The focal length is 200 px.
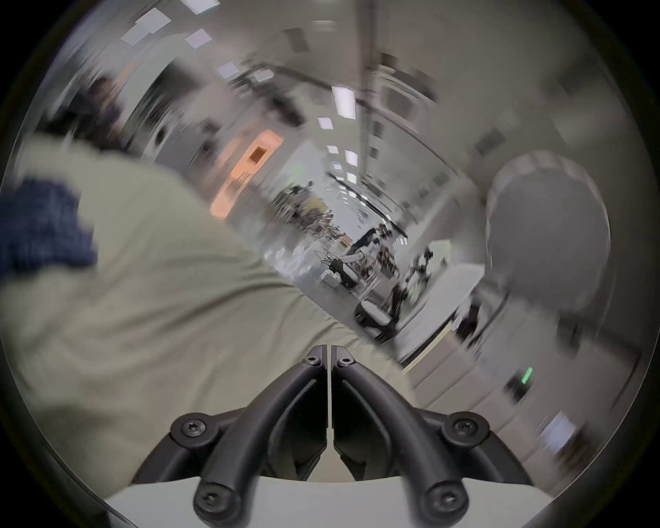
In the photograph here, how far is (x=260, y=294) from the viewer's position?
67.1cm

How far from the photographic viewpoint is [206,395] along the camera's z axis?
0.245 meters

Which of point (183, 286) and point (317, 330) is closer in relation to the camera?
point (183, 286)

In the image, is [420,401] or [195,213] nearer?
[195,213]

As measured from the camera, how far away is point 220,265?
22.56 inches

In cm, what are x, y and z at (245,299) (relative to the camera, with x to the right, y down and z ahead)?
(-26.4, 11.0, 56.8)

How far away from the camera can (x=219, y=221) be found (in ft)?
2.592

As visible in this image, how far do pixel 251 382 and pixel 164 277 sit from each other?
0.999 feet

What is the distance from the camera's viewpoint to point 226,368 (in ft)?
1.079

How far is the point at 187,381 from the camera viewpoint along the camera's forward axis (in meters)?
0.234

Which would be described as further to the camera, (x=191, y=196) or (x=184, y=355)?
(x=191, y=196)

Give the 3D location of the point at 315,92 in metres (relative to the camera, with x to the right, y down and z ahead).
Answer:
(-0.444, -5.025, 4.272)

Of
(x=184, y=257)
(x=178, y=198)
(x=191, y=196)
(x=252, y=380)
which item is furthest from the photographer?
(x=191, y=196)

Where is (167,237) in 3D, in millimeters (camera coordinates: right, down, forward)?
(-459, -76, 423)

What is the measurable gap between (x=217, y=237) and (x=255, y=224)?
269.7 cm

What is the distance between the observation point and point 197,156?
2025mm

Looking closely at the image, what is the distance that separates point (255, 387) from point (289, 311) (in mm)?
413

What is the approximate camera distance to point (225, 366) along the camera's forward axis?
0.330 m

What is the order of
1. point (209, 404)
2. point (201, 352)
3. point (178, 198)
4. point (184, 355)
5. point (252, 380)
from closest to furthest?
point (209, 404) < point (184, 355) < point (201, 352) < point (252, 380) < point (178, 198)

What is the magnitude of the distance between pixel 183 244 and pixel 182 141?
2.350 meters

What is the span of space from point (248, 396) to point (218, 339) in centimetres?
14.2

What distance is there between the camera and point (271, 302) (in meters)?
0.685

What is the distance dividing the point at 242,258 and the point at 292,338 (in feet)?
1.236
